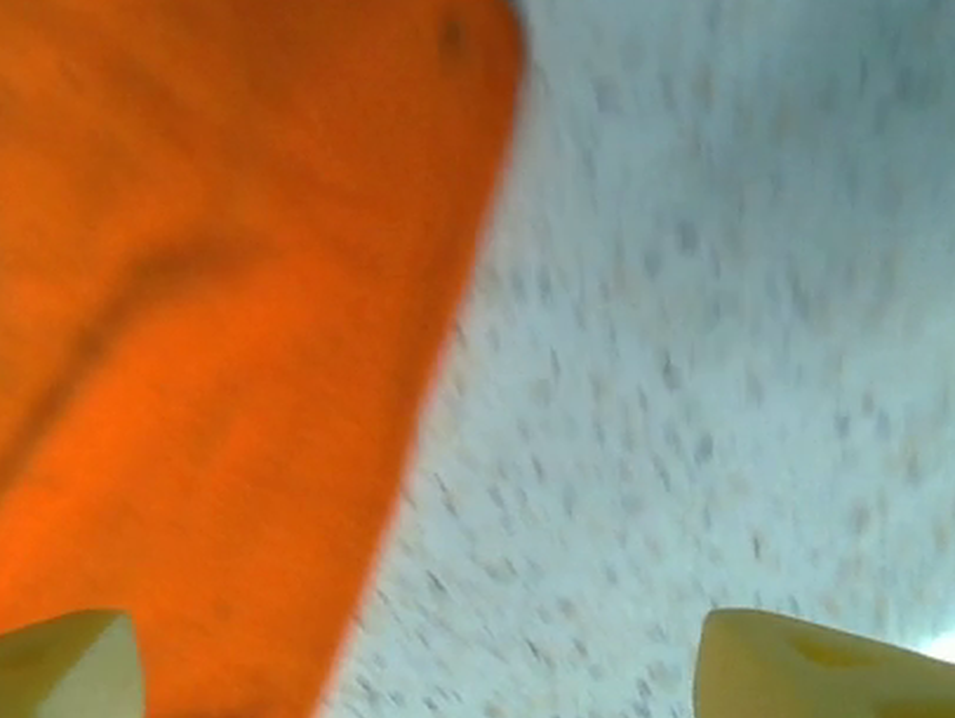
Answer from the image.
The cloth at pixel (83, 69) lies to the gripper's left.
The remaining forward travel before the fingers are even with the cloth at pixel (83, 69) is 11.4 centimetres.
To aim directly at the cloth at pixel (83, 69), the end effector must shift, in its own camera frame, up.
